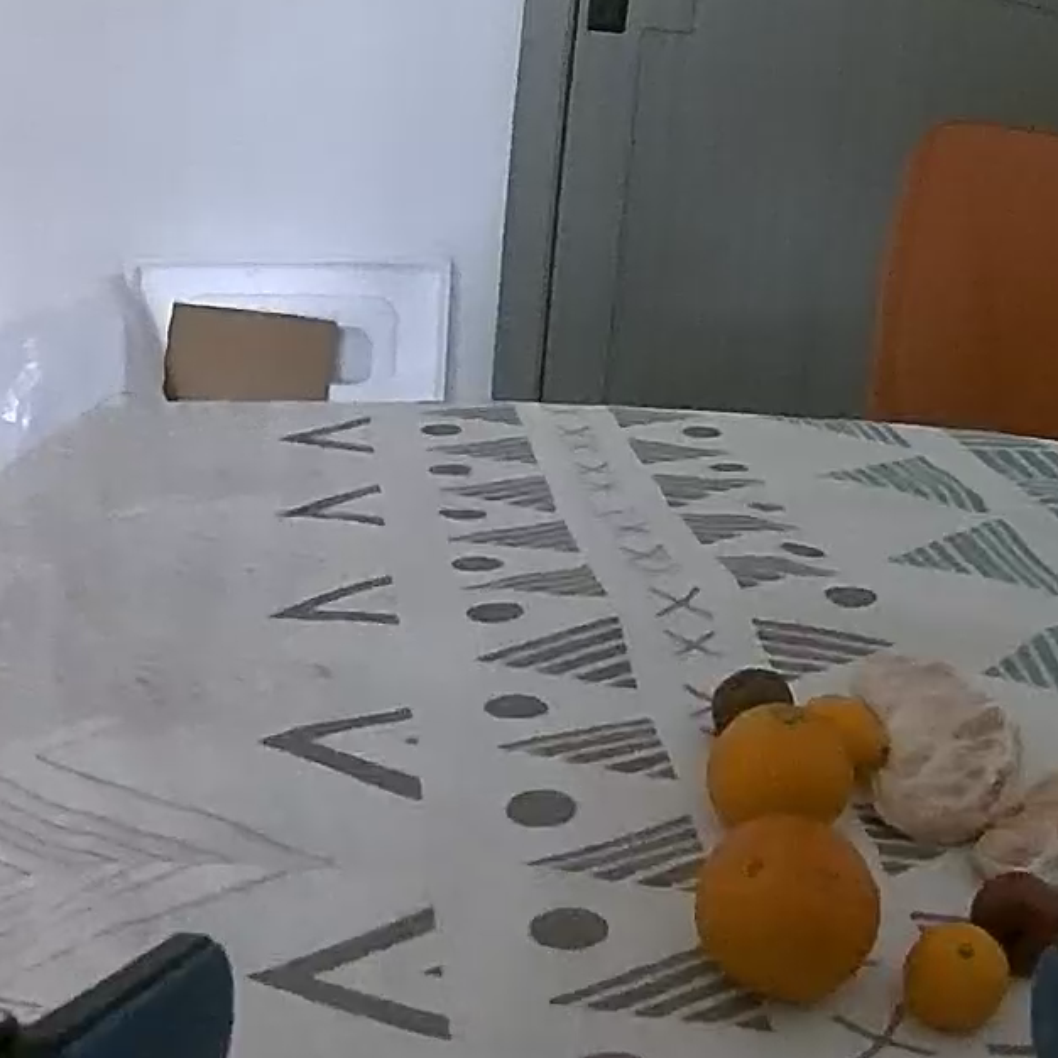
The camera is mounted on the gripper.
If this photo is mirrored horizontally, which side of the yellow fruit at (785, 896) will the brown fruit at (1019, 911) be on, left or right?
Left.
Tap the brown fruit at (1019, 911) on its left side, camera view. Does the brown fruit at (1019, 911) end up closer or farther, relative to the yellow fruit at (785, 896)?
Farther.
